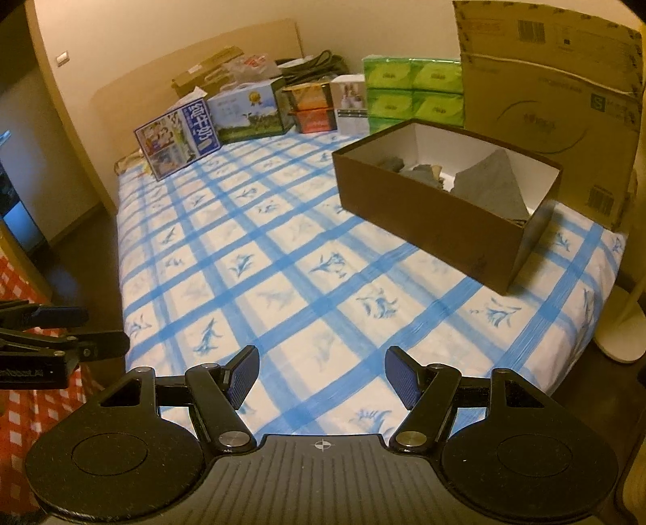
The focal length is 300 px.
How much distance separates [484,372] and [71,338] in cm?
38.4

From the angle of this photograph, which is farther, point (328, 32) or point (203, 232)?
point (328, 32)

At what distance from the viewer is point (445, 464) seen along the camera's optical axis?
0.047 meters

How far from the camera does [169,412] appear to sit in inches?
12.20

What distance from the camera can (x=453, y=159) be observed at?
0.564 meters

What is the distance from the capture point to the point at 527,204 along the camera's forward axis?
474 millimetres

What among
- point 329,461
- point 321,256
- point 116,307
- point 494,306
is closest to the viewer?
point 329,461

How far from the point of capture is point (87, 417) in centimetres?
5.2

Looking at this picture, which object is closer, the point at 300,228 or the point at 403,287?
the point at 403,287

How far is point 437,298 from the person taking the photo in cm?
38.8

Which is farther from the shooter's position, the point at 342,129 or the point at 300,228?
the point at 342,129

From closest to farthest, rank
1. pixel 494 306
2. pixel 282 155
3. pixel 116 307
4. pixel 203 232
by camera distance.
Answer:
pixel 494 306, pixel 203 232, pixel 282 155, pixel 116 307

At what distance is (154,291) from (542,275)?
0.667 meters

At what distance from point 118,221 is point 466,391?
1.044 m

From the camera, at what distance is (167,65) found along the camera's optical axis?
125.5 cm

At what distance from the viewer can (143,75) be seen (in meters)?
1.212

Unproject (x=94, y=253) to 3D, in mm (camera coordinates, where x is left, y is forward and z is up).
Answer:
(1820, 1917, 212)

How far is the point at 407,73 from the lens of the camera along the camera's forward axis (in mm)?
591

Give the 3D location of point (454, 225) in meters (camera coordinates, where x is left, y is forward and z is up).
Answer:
(-0.176, 0.371, 0.072)

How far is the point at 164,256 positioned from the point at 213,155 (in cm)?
58.1

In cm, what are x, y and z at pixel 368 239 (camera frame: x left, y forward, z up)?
(-7.8, 49.8, 6.7)

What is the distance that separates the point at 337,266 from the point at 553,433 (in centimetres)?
42.3

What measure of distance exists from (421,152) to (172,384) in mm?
685
